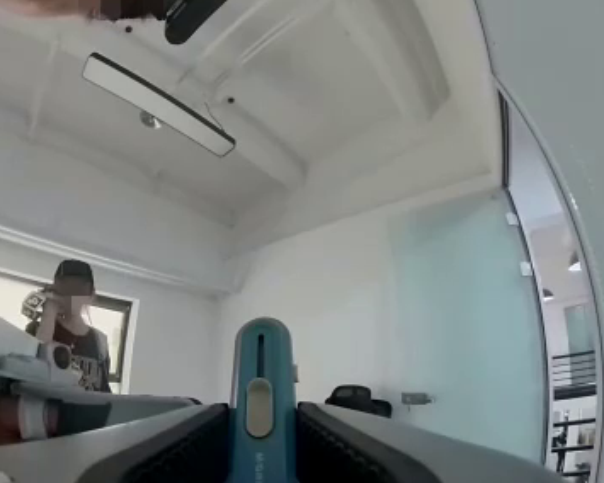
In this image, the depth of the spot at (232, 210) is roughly 362.6 cm.
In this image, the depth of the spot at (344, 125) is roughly 264.7 cm.
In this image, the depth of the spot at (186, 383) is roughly 261.4 cm.
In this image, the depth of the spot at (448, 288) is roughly 164.9 cm.
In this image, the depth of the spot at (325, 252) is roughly 243.0 cm.
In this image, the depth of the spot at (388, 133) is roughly 253.1 cm.
